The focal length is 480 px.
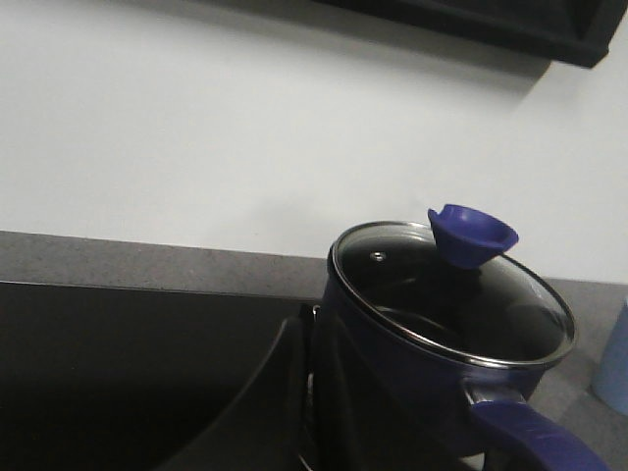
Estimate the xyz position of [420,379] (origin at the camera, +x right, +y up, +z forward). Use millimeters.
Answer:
(61, -93, 278)

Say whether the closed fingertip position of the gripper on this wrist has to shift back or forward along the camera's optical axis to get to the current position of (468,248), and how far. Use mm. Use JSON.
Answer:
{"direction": "forward", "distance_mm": 184}

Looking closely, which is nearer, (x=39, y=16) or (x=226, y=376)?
(x=226, y=376)

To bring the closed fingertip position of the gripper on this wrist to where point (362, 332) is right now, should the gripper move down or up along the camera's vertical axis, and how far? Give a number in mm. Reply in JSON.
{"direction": "down", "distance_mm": 38}

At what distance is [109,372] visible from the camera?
0.392m

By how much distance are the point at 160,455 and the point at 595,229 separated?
650 mm

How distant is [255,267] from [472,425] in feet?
1.173

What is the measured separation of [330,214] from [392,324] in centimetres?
33.8

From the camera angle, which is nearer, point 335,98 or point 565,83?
point 335,98

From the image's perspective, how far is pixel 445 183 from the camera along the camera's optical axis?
0.619 meters

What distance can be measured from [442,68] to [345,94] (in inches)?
4.47

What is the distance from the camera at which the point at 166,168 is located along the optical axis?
0.535 meters

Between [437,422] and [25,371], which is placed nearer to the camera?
[437,422]

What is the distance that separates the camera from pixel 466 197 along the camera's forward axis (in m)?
0.635

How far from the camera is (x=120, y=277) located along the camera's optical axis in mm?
505

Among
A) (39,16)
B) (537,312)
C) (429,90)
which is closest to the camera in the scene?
(537,312)

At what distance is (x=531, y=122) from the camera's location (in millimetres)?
602

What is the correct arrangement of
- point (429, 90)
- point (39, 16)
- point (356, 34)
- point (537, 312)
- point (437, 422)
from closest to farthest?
1. point (437, 422)
2. point (537, 312)
3. point (39, 16)
4. point (356, 34)
5. point (429, 90)

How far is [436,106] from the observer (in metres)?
0.567

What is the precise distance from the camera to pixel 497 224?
0.338 metres

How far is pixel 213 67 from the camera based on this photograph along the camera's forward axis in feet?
1.624

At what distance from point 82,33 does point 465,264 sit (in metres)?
0.401

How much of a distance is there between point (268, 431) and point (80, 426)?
13.29 inches

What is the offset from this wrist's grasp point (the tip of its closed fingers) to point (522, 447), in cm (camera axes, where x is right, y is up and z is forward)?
(9.6, -7.3, 10.7)

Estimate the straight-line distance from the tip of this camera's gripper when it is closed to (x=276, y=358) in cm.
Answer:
2.8

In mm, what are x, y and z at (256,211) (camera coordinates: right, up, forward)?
(-70, 6, 584)

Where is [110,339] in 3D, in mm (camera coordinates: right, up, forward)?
(-178, -107, 426)
